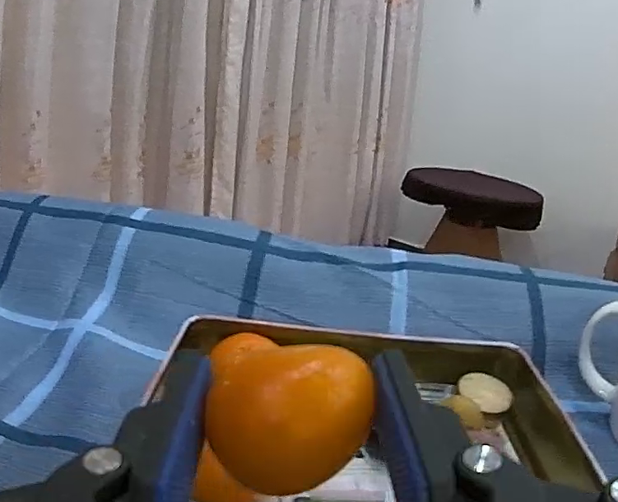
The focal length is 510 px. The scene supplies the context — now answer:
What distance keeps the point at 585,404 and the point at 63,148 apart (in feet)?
4.153

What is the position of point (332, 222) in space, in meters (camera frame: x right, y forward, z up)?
(0.109, 2.309, 0.129)

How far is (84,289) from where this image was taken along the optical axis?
35.5 centimetres

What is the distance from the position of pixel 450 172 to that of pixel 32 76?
1.792 m

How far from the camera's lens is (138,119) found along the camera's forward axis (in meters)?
1.323

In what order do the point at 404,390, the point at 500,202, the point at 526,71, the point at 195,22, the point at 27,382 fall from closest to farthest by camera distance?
the point at 404,390 < the point at 27,382 < the point at 195,22 < the point at 500,202 < the point at 526,71

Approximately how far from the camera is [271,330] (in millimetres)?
286

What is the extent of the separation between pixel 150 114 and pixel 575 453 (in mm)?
1410

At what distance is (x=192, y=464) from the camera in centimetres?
9.5

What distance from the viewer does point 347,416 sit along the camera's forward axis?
0.105 metres

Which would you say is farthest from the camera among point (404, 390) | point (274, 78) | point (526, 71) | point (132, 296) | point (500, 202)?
point (526, 71)

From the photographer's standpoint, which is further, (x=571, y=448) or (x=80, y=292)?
(x=80, y=292)

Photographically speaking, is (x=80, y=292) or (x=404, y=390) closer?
(x=404, y=390)

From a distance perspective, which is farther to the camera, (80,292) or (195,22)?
(195,22)

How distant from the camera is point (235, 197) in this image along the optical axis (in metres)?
1.710

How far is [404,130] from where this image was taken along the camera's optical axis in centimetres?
253.7

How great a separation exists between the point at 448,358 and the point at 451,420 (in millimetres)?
212

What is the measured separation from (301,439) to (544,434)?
0.193 m

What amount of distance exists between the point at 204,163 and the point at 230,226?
4.023 ft

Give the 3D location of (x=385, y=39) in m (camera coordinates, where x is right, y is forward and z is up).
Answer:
(0.365, 2.197, 0.987)

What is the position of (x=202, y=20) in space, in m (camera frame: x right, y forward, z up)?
(-0.299, 1.304, 0.652)

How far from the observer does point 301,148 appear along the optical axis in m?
1.955

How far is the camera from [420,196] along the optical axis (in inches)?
80.49
